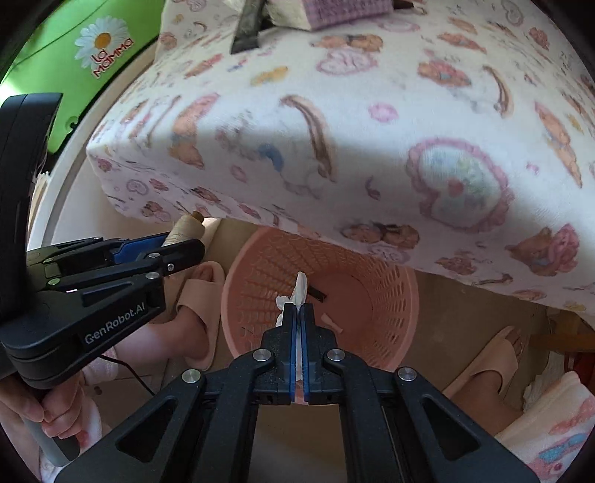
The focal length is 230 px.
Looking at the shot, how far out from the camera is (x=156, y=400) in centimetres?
5.0

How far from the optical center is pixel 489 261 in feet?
0.239

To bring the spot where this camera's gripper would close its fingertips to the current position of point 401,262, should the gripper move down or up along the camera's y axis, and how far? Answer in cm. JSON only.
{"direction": "up", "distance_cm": 3.0}

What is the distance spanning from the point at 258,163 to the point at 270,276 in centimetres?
30.0

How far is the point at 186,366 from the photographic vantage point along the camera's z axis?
1.643ft

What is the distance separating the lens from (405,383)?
2.34 inches

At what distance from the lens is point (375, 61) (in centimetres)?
6.6

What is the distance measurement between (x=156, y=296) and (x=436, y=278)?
0.467 m

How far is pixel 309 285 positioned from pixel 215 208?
28.8 cm

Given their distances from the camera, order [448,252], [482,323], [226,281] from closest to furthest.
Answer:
[448,252] → [226,281] → [482,323]

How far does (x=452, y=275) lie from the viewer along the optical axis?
113mm

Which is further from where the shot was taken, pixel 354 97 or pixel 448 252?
pixel 448 252

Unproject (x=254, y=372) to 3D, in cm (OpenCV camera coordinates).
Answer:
(-1.5, 4.1, 6.9)

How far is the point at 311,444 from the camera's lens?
1.227 ft

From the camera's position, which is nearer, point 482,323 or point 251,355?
point 251,355

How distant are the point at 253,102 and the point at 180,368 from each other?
64.6 centimetres

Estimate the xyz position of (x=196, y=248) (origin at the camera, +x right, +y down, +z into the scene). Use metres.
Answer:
(-0.072, -0.001, 0.152)

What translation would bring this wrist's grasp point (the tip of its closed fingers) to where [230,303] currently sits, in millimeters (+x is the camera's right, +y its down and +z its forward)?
(-90, 35, 161)

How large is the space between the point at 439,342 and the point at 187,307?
0.548m

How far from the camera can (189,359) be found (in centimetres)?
48.6

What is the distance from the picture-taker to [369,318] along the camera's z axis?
0.416 metres

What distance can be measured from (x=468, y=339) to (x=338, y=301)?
11.77 inches

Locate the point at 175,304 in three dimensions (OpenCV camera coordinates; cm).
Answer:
(-30.5, 13.6, 50.2)

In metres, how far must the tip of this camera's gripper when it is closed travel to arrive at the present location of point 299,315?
0.016

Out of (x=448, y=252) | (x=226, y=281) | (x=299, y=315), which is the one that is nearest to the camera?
(x=448, y=252)

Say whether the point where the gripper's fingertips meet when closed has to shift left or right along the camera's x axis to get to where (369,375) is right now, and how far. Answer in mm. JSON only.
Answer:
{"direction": "right", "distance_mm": 23}

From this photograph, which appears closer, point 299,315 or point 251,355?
point 251,355
